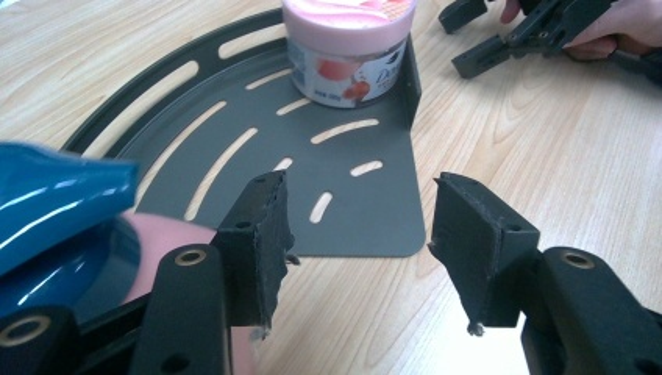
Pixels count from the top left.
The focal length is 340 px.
Input: Range to the spot at pixel (294,305)? Tell me briefly.
Output: 19.3cm or so.
Input: From the camera's point of view, which is nearer: the tub at pixel (348,47) or the spot at pixel (625,21)? Tell me briefly.
Output: Should be the tub at pixel (348,47).
Input: How far are the tub at pixel (348,47) and the spot at pixel (200,61) from each other? Tell me briefly.
Output: Around 12.5cm.
Input: From the camera, how far is the spot at pixel (553,52)? Tell me briefly.
Output: Depth: 24.7cm.
Input: distance camera the spot at pixel (330,108)
Tell me briefly.
Output: Estimated at 27.2cm.
Input: Tell me if the spot at pixel (175,132) is beyond 38cm from the camera. Return a boolean.
Output: False
